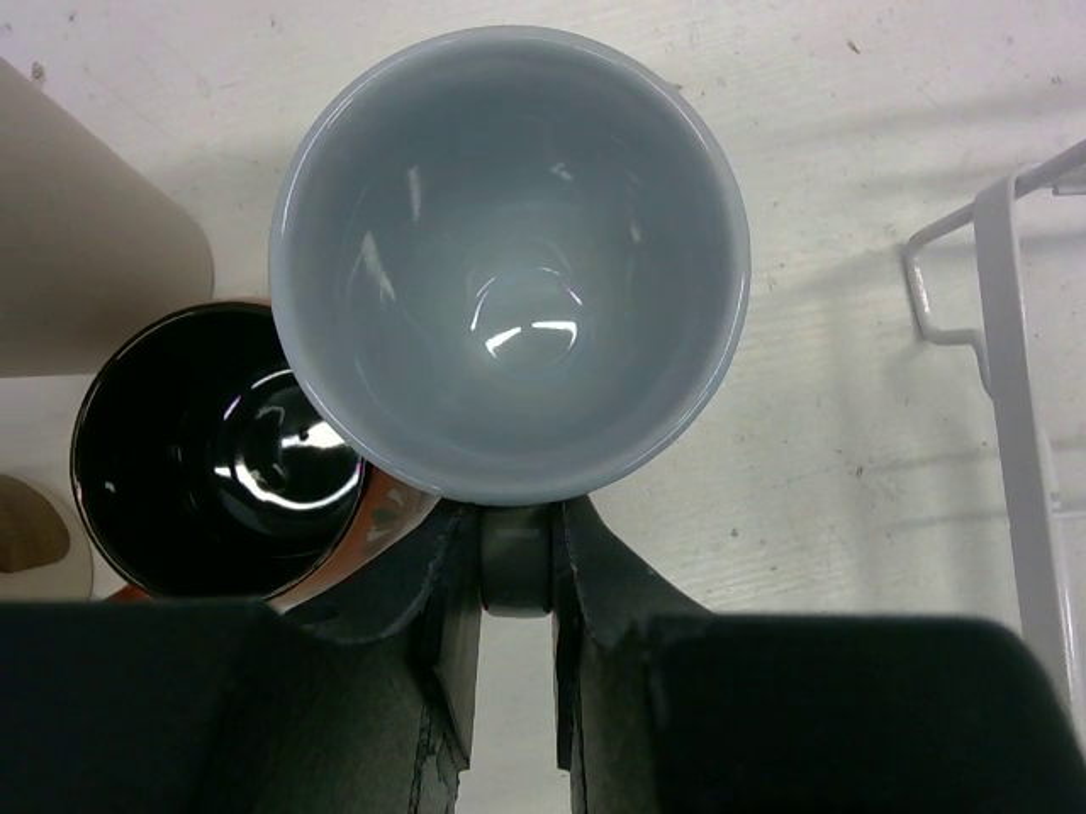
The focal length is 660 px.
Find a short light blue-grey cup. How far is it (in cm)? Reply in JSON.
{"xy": [511, 241], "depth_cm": 14.9}
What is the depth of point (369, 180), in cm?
12.7
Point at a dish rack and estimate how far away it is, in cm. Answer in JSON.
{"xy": [1046, 529], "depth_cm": 15.4}
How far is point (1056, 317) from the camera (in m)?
0.209
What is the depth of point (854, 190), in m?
0.211
